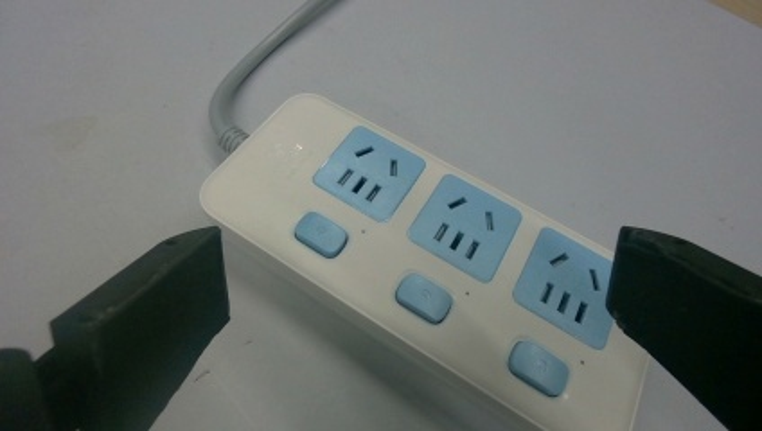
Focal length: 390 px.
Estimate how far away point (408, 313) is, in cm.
12.9
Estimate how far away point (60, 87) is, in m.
0.20
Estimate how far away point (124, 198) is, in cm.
17.3
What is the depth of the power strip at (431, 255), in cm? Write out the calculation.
Real span ≈ 16.4 cm
Edge pixels: (246, 140), (641, 386)
Span in pixels = √((641 − 246)² + (386 − 140)²) = 465 px
Distance = focal length × real span ÷ span in pixels = 390 × 16.4 ÷ 465 = 13.8 cm
